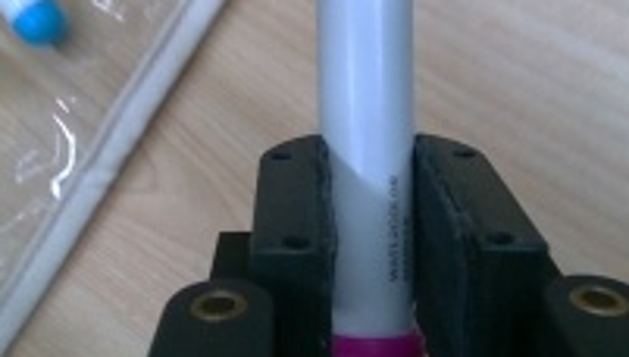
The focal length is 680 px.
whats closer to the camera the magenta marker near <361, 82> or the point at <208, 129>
magenta marker near <361, 82>

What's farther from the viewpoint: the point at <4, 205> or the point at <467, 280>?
point at <4, 205>

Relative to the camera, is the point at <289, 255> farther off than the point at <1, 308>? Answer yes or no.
no

